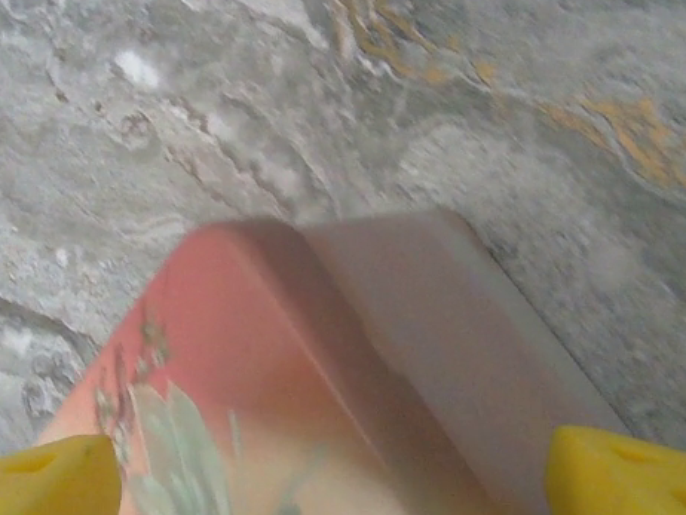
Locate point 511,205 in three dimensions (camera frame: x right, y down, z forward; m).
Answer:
(0.045, -0.014, 0.155)

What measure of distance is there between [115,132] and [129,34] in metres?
0.043

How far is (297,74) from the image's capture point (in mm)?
192

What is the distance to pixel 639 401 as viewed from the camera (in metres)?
0.143

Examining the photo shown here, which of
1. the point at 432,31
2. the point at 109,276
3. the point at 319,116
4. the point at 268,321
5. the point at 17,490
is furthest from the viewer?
the point at 109,276

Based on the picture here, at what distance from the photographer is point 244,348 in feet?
0.325

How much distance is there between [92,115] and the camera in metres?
0.266

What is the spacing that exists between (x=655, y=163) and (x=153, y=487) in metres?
0.132

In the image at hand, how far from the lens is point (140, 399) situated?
0.120 m

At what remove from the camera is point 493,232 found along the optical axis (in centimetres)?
15.9

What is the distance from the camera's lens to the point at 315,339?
9.2 cm

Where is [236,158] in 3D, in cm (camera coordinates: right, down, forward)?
(-3.9, -3.7, 21.3)

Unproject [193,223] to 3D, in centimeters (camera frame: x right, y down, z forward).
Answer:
(-6.0, -1.4, 23.2)

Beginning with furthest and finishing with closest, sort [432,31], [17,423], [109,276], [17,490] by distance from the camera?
[17,423] → [109,276] → [432,31] → [17,490]

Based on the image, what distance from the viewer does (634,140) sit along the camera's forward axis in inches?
5.35

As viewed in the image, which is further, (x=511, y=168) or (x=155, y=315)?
(x=511, y=168)

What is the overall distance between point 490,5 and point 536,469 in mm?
114

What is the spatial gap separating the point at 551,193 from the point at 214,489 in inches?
4.15

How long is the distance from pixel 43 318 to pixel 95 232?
0.078 meters

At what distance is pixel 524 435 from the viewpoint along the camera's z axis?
0.113m

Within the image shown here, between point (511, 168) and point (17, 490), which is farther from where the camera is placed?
point (511, 168)

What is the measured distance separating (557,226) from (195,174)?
0.460 ft

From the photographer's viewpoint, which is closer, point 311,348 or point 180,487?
point 311,348
